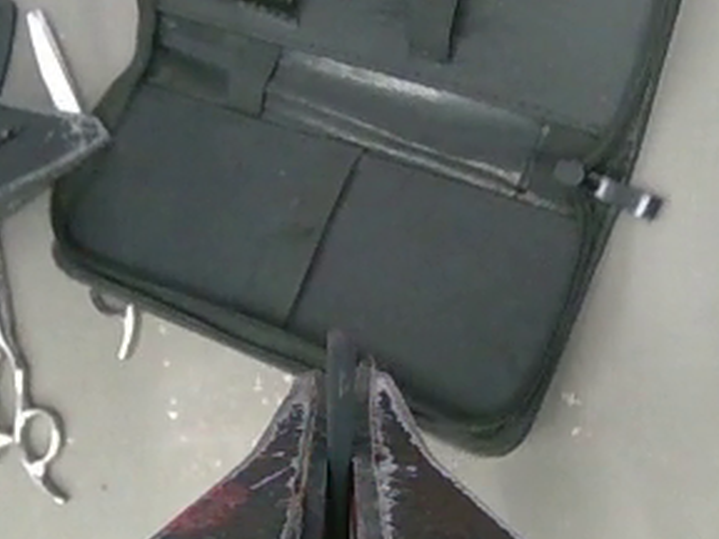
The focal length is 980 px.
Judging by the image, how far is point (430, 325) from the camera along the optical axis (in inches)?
14.19

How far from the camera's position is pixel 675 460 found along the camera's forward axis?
1.103 feet

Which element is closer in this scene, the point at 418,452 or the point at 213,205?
the point at 418,452

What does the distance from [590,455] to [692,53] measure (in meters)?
0.147

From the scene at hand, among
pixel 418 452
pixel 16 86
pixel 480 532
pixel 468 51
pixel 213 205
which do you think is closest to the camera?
pixel 480 532

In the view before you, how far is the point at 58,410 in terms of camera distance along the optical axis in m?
0.440

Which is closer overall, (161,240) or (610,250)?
(610,250)

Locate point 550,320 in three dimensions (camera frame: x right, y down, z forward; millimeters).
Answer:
(68, 18, 349)

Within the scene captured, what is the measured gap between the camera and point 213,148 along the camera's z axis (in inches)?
15.96

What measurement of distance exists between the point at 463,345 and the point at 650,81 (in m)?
0.114

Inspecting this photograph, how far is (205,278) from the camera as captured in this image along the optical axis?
15.39 inches

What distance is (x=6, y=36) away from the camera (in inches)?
18.31

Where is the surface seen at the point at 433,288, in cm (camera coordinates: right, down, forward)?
(2.7, 0.7, 36.2)

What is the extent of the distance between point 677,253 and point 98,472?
0.260 m

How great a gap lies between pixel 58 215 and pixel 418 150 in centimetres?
16.1

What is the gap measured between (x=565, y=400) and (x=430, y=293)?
62 millimetres

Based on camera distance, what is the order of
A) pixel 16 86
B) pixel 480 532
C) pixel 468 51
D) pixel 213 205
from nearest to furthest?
pixel 480 532, pixel 468 51, pixel 213 205, pixel 16 86

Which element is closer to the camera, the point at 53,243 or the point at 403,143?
the point at 403,143

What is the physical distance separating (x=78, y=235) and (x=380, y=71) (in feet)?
0.482

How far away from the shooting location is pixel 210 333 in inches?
15.35

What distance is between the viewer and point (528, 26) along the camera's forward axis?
0.357m

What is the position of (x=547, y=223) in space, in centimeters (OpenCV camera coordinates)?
(6.8, -1.7, 35.0)

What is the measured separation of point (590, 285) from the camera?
35.0 cm
